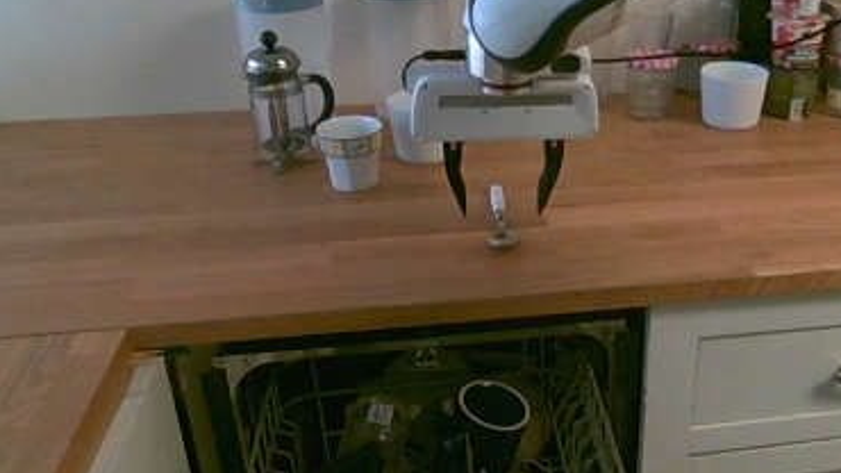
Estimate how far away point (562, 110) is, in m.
0.962
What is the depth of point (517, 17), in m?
0.755
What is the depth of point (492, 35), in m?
0.772
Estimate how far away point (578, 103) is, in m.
0.960
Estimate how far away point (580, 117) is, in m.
0.968
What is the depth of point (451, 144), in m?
0.977
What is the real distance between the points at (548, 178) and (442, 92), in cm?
15.8
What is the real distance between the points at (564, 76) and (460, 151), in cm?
14.4
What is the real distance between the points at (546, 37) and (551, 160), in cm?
25.8
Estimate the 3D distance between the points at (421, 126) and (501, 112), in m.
0.085
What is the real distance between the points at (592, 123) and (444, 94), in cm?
16.0
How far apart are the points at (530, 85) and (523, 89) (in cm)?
1.1
